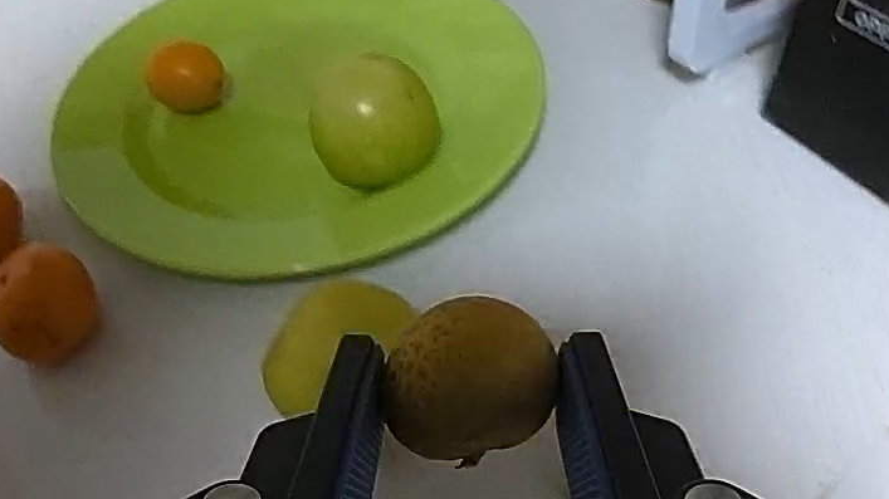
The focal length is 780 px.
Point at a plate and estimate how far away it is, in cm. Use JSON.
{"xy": [224, 192], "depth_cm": 29.9}
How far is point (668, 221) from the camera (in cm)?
29.2
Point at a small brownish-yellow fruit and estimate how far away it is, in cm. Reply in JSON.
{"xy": [469, 385], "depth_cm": 10.7}
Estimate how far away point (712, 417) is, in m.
0.226
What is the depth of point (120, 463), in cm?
21.2
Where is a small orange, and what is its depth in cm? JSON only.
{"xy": [43, 306], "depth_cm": 22.2}
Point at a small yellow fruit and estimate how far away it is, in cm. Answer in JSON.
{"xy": [330, 312], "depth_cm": 20.6}
